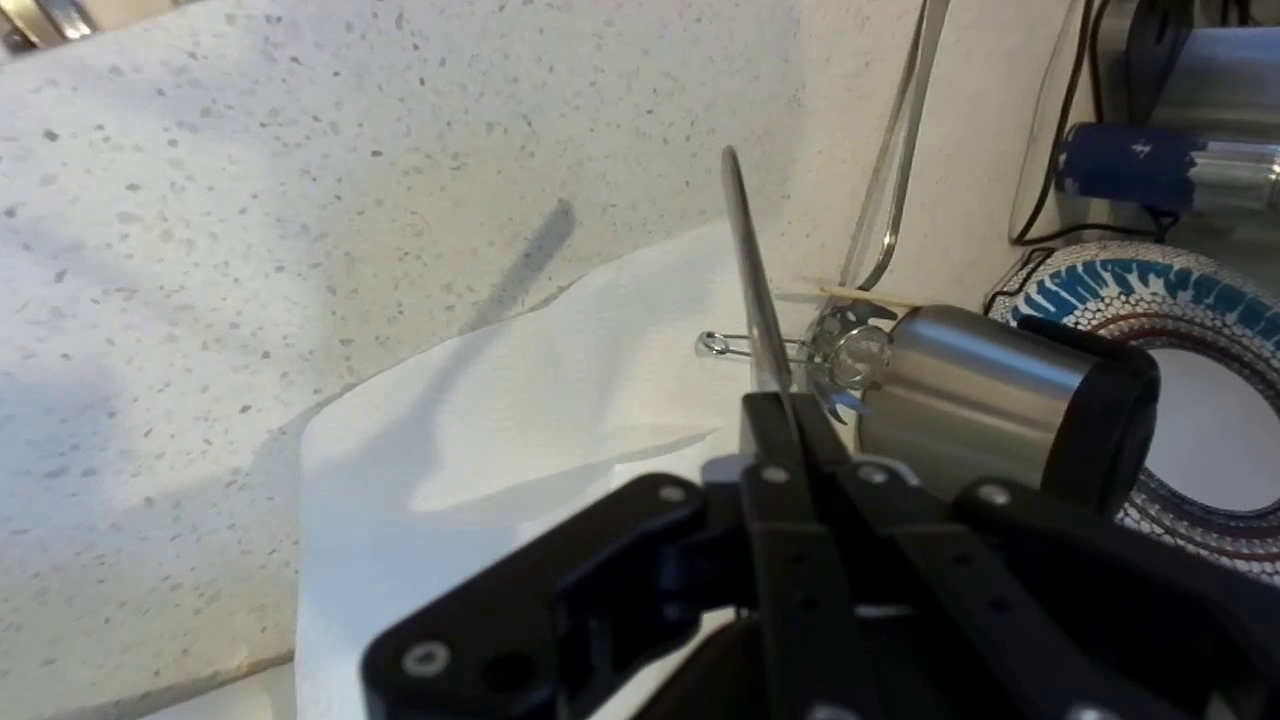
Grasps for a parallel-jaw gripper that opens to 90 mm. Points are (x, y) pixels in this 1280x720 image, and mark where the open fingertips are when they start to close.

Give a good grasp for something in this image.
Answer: [[825, 407], [859, 282]]

